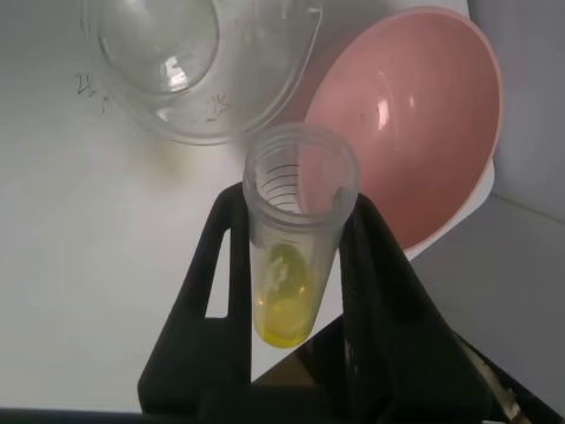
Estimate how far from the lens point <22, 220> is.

Point <22, 220> sits about 8.7in away.

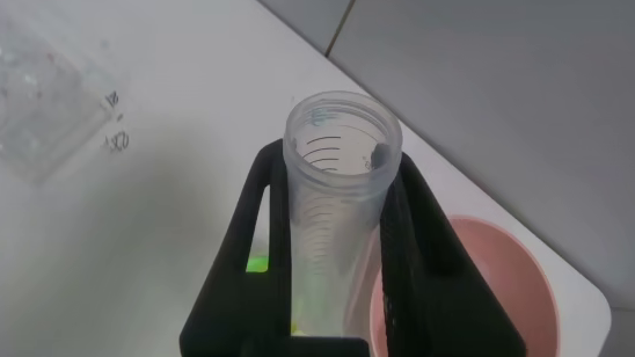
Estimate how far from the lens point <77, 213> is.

Point <77, 213> sits about 11.6in away.

